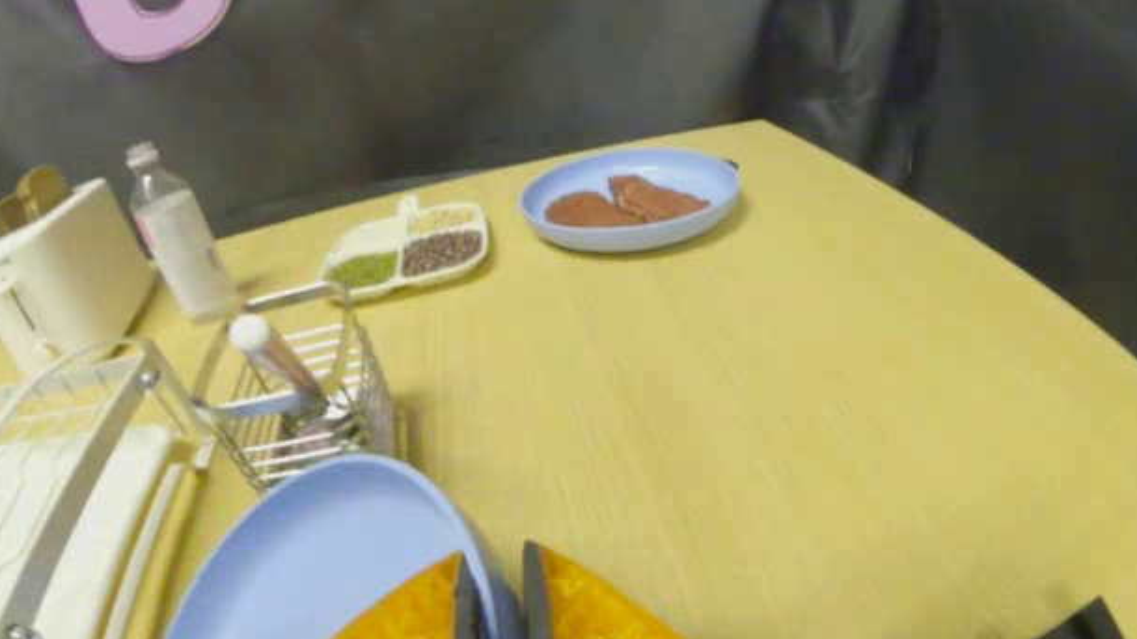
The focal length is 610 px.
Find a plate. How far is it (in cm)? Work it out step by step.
Location: (688, 172)
Opposite edges: (522, 208), (738, 192)
Apparent size = sqrt((738 - 522)**2 + (208 - 192)**2) = 217 px
Physical size ~ 19.8 cm
Depth = focal length * physical size / apparent size = 610 * 19.8 / 217 = 55.7 cm
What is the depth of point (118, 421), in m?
0.285
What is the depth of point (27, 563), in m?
0.175
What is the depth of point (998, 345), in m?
0.291
